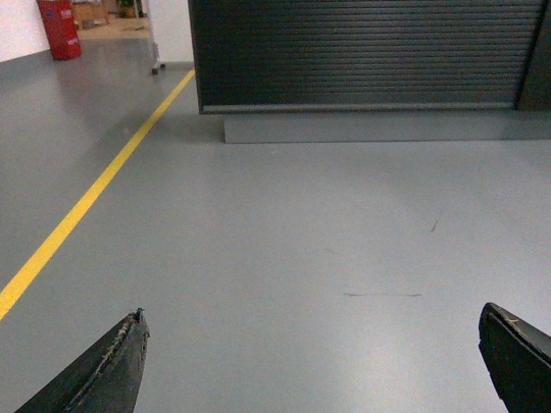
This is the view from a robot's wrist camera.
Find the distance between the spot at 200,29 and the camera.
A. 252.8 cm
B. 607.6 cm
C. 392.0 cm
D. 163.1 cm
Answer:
D.
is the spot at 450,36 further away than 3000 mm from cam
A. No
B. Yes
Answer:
A.
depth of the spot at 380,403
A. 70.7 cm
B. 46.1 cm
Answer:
A.
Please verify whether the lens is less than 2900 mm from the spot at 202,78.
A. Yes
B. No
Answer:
A.
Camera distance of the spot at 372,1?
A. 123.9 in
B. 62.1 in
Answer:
B.
